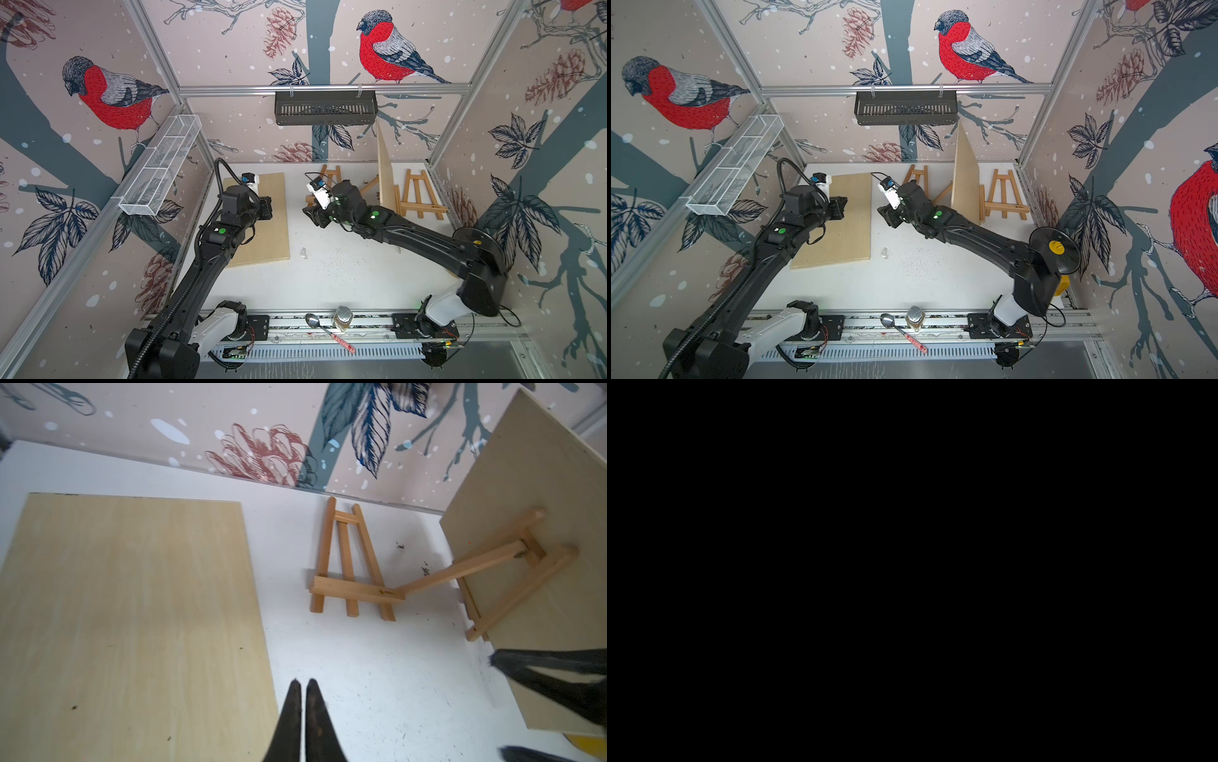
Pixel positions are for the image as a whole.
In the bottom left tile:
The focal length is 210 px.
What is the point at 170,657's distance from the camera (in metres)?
0.27

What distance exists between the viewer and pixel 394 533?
587 mm

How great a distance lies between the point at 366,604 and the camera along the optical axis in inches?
17.23

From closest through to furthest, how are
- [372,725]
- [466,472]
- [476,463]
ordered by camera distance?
1. [372,725]
2. [476,463]
3. [466,472]

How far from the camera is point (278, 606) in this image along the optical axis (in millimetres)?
370

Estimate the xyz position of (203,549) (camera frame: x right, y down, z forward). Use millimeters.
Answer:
(-163, -29, 352)

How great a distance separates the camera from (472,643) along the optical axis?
0.49 m

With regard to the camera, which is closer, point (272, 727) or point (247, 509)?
point (272, 727)

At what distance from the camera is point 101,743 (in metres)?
0.22

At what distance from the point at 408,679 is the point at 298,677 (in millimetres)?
213

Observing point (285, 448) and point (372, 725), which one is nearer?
point (372, 725)

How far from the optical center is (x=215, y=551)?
35.7cm

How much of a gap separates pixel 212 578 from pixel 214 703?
164mm

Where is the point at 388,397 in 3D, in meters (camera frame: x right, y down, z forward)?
(0.180, -0.333, 0.443)

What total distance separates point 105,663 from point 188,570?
0.14 m

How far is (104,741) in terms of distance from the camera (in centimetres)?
22.0

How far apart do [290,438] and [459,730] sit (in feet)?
2.05
